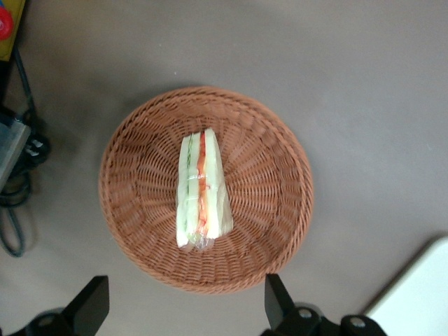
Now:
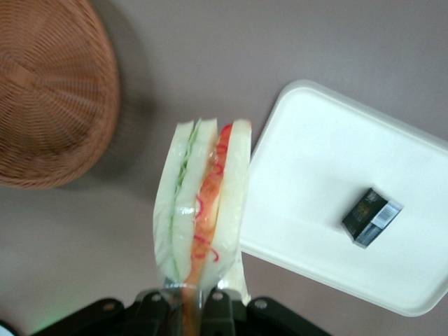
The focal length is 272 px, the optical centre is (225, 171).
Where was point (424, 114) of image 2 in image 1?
out of view
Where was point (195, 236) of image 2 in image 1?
out of view
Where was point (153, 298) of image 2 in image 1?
on the gripper
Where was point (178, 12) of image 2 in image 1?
[357, 154]
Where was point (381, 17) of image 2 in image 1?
out of view
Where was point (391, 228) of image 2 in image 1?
out of view
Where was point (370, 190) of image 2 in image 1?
out of view
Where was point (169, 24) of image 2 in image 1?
[346, 162]
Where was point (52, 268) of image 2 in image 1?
out of view
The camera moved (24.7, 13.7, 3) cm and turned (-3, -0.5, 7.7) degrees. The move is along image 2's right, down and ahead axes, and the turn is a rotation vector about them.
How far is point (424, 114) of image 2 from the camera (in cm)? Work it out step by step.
In image 1: out of view, so can't triangulate
Estimated depth ≈ 36.8 cm
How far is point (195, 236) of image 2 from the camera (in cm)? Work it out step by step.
In image 1: out of view, so can't triangulate
Estimated depth ≈ 13.4 cm
